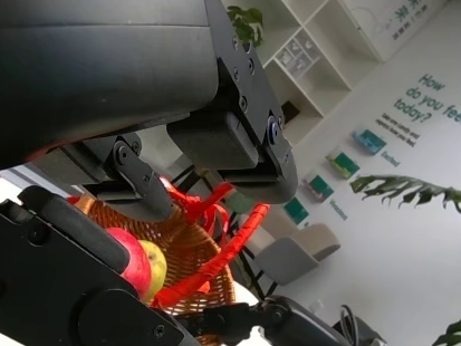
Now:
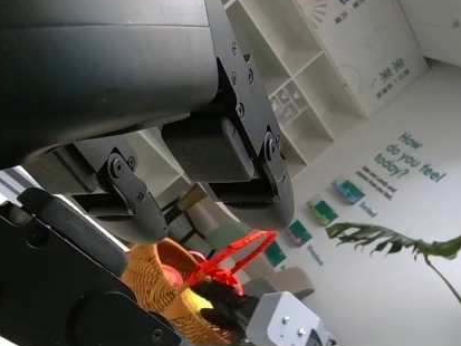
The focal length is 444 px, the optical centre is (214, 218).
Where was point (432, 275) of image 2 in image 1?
out of view
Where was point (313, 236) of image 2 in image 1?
[334, 190]
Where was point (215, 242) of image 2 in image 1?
[236, 205]
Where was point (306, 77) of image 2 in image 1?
[316, 24]
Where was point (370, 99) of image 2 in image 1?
[385, 42]
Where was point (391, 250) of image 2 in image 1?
[420, 201]
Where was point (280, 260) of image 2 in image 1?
[303, 217]
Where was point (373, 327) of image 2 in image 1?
[402, 278]
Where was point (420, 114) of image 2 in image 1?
[441, 53]
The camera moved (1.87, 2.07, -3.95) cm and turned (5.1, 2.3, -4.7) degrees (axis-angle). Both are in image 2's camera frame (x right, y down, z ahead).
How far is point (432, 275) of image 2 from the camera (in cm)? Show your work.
Same point in image 1: out of view, so can't triangulate
Depth ≈ 279.7 cm
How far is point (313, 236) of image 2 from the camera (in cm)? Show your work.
Same point in image 1: (334, 190)
Lens distortion: small
With the camera's turn undone = (334, 190) rotated by (-5.1, -2.3, 4.7) degrees = (315, 239)
Disparity in y = 239 - 236 = 3 px, too small to triangulate
Depth ≈ 364.2 cm
